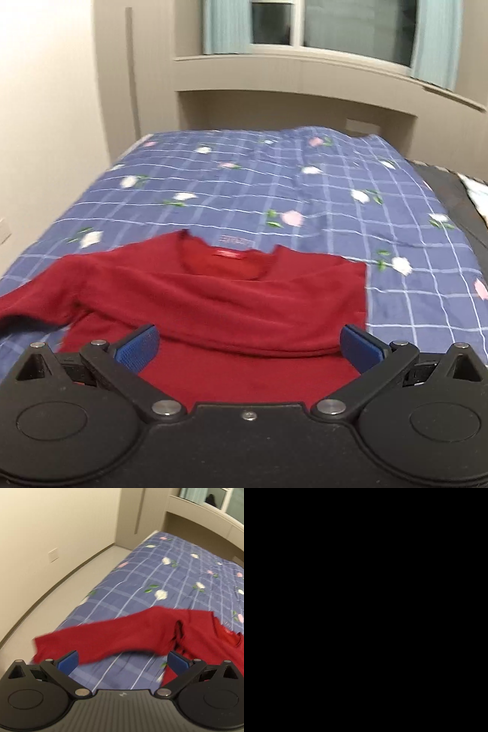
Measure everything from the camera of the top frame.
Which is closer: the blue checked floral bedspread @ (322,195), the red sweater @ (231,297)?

the red sweater

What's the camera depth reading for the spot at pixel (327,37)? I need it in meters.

roughly 1.592 metres

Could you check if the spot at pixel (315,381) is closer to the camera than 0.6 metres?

yes

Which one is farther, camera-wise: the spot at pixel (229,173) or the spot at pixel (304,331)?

the spot at pixel (229,173)

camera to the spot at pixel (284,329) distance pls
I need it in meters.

roughly 0.340 metres

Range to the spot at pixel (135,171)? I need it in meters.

roughly 0.756 metres

